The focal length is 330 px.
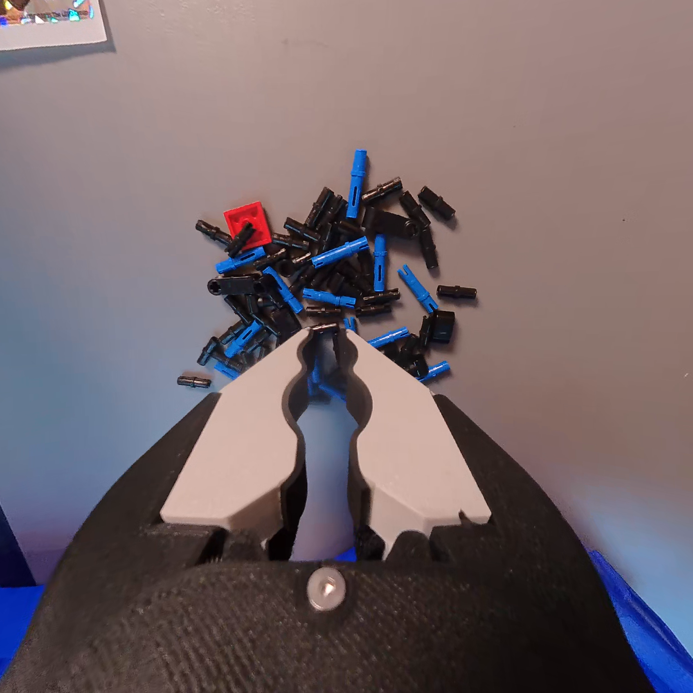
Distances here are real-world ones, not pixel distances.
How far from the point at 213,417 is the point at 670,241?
0.607ft

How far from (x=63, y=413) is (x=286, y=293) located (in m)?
0.15

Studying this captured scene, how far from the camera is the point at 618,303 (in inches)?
6.00

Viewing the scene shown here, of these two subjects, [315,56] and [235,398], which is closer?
[235,398]

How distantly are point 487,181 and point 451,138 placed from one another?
0.02 meters

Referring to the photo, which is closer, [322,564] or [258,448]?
[322,564]

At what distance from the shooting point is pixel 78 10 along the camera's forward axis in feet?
0.38

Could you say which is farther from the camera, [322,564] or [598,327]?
[598,327]

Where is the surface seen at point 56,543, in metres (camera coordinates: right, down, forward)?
(-0.212, 0.144, 0.221)

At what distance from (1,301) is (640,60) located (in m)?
0.28

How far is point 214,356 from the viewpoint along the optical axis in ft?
0.53

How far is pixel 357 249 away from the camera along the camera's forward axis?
0.14 m

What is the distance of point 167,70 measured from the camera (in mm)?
124

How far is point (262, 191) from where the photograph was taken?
13.8cm

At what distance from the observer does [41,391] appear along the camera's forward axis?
0.17 m

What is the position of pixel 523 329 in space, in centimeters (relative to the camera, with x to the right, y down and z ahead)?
(8.0, -0.7, 15.7)

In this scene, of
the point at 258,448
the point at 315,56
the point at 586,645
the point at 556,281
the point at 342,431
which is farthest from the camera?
the point at 342,431

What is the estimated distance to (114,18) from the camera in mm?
119

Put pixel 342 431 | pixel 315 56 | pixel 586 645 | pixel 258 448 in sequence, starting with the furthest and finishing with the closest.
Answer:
pixel 342 431 > pixel 315 56 > pixel 258 448 > pixel 586 645

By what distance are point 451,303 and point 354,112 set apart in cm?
8.5

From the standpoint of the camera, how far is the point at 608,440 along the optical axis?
0.584ft

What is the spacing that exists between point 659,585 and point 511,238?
9.88 inches

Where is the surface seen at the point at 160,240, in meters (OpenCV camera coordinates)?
(-0.084, -0.047, 0.146)
